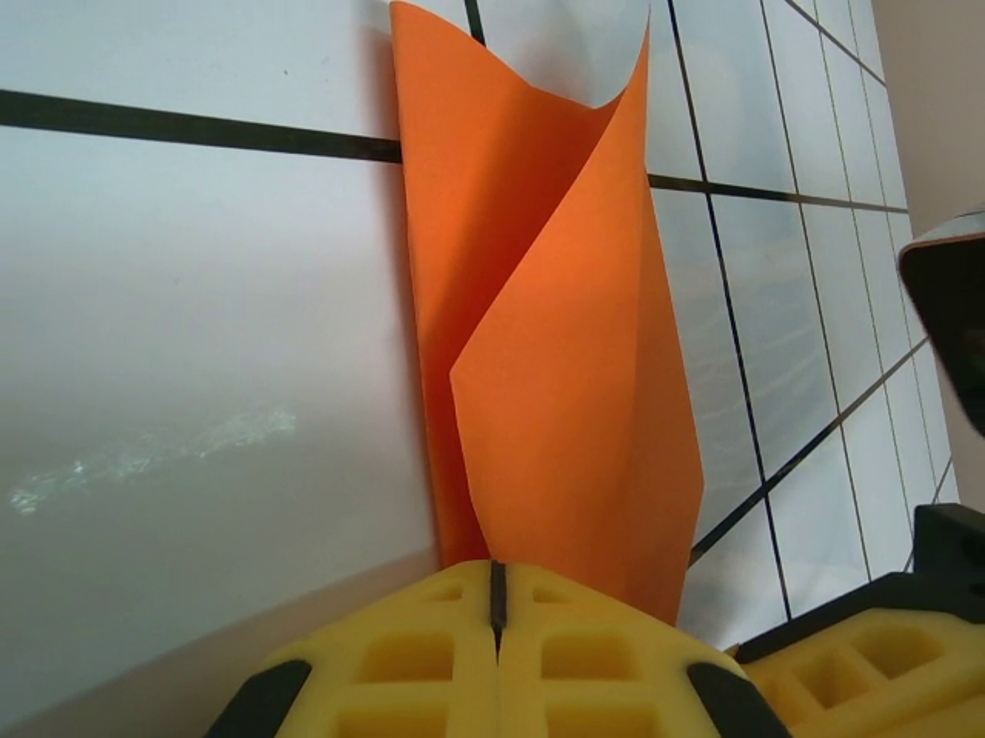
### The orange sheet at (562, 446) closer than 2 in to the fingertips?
yep

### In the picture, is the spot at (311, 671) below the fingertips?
yep

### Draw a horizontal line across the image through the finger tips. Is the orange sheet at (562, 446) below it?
nope

